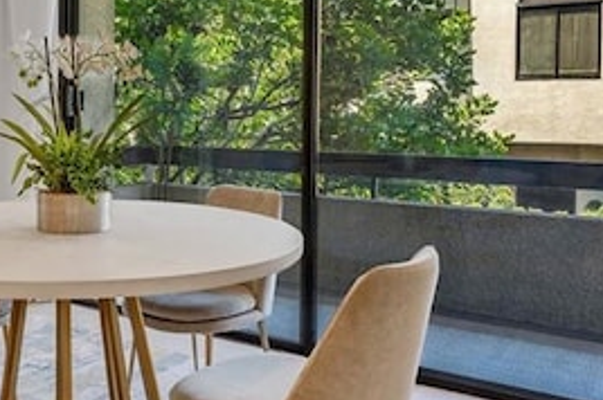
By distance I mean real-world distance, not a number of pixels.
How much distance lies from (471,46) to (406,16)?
0.30m

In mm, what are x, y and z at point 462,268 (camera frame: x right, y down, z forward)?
(640, 273, 3414)

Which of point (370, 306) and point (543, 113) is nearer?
point (370, 306)

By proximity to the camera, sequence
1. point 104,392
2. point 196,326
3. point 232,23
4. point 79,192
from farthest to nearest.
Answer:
point 232,23, point 104,392, point 196,326, point 79,192

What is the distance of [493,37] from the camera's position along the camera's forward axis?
3.24 m

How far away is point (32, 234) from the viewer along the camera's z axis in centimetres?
201

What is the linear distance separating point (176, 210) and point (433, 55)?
1.39 metres

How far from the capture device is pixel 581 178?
319cm

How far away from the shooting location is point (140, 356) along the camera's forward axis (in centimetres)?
207

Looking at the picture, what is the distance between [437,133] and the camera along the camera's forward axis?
11.0 feet

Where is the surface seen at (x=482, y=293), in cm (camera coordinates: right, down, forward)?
(72, 37, 342)

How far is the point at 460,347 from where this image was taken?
343cm

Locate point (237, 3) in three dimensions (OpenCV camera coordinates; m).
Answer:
(-0.32, -0.98, 3.70)

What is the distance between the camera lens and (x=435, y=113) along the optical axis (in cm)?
336

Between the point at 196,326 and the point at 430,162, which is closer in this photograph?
the point at 196,326

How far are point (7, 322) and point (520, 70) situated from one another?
221 cm

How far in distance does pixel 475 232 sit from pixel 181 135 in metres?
1.48

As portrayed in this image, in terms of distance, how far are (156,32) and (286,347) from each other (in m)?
1.75

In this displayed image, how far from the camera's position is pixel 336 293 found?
3.61 metres

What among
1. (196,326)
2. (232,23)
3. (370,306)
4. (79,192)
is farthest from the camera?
(232,23)

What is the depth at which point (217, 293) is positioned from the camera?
2.64 meters

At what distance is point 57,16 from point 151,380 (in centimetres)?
271
